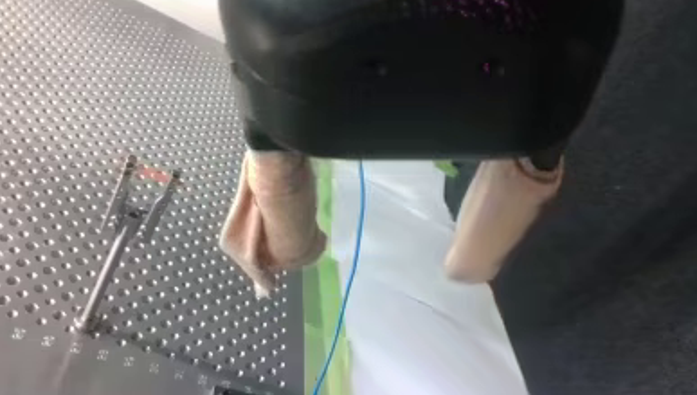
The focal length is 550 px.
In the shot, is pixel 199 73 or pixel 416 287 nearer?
pixel 416 287

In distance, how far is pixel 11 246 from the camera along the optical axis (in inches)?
18.10

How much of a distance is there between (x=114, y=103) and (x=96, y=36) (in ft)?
0.492

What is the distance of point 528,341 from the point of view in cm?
76.2

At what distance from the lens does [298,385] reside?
0.505 m

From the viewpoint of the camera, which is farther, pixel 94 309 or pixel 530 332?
pixel 530 332

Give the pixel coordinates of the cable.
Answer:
(357, 248)

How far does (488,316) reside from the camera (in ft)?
2.558

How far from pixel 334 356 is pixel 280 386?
3.25 inches

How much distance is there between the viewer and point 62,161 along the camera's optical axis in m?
0.560

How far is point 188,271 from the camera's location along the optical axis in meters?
0.543

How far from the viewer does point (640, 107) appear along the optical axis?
2.546 ft

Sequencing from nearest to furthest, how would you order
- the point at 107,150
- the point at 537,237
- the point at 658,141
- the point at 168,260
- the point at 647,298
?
the point at 168,260, the point at 107,150, the point at 647,298, the point at 658,141, the point at 537,237

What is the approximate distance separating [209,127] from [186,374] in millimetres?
382

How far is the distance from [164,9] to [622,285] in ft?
2.947

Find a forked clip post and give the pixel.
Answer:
(119, 235)

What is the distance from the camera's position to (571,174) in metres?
0.824

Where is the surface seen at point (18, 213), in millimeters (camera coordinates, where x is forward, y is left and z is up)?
(487, 289, -14)

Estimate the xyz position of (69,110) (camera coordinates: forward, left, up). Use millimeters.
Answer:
(624, 312, 97)
